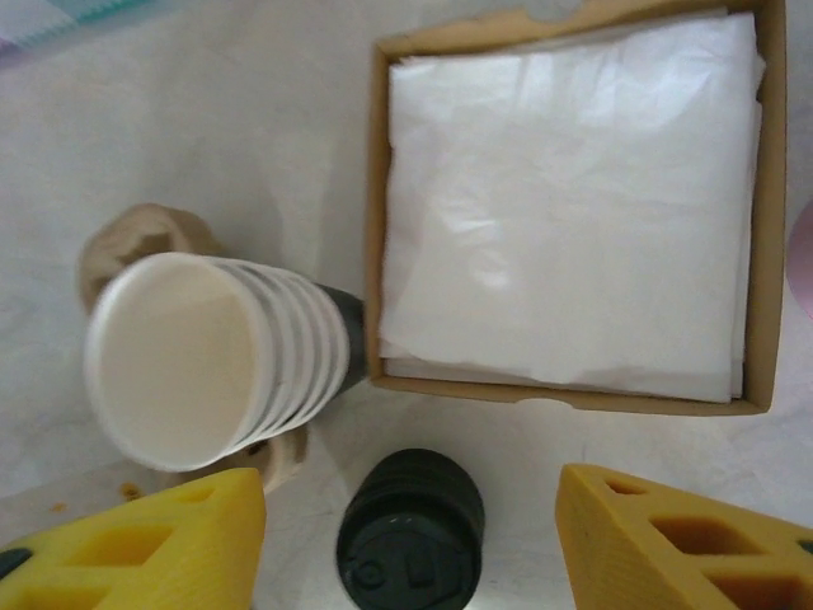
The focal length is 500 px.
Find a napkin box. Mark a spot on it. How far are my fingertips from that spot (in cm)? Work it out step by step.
Where the fingertips would meet: at (408, 495), depth ≈ 9.3 cm
Napkin box: at (572, 191), depth ≈ 29.2 cm
Forward = object depth - fingertip depth = 29.2 - 9.3 = 19.9 cm
Right of the fingertips ≈ 9.9 cm
Down from the fingertips ≈ -10.3 cm
Straight-line distance = sqrt(forward^2 + right^2 + down^2) = sqrt(19.9^2 + 9.9^2 + (-10.3)^2) = 24.5 cm
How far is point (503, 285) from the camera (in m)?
0.30
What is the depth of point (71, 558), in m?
0.06
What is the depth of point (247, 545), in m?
0.09
